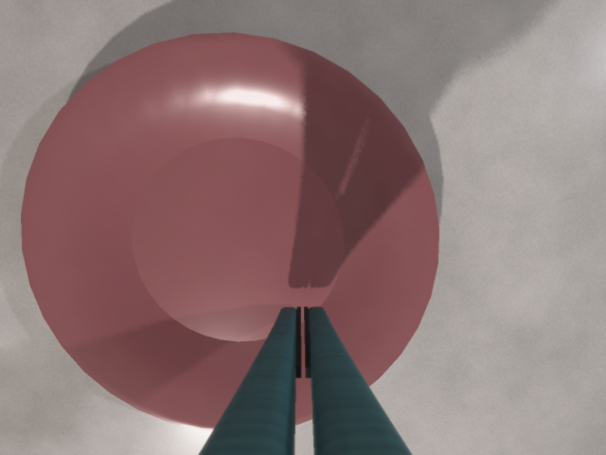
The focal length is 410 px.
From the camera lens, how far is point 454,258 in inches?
6.49

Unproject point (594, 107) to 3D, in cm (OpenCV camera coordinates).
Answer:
(10.9, -4.5, 15.2)

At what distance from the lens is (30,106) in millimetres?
147

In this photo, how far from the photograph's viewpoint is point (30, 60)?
14.3 centimetres

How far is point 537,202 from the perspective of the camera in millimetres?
160

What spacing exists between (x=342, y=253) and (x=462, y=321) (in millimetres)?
61

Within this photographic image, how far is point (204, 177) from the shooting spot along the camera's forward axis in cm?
15.1

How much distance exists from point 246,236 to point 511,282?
11.1 centimetres

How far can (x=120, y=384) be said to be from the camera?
15.6cm

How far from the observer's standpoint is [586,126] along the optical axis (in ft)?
0.504

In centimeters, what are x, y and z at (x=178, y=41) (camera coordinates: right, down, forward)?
(-3.9, -5.8, 12.6)

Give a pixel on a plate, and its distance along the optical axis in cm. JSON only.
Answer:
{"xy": [224, 220], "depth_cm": 15.5}

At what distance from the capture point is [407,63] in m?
0.147

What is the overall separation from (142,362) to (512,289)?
0.153m

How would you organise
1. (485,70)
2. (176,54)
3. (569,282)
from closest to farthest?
(176,54)
(485,70)
(569,282)

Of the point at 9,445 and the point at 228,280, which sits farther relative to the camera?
the point at 9,445

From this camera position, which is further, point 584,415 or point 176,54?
point 584,415

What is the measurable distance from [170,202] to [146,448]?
4.55 inches
